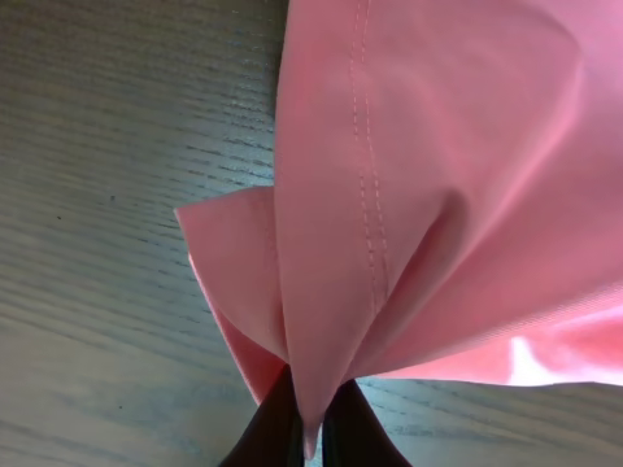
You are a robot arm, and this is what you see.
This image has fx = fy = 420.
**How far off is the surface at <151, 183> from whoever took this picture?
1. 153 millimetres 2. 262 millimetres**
1. 153 millimetres

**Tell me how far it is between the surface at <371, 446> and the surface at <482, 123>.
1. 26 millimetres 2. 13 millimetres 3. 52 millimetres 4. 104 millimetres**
4. 104 millimetres

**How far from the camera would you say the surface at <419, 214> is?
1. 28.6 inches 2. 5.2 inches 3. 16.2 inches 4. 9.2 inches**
2. 5.2 inches

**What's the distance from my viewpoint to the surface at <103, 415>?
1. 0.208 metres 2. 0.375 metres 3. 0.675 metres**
1. 0.208 metres

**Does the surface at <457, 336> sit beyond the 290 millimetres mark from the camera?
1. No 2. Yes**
1. No

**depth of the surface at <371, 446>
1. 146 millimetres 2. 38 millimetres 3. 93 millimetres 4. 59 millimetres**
4. 59 millimetres

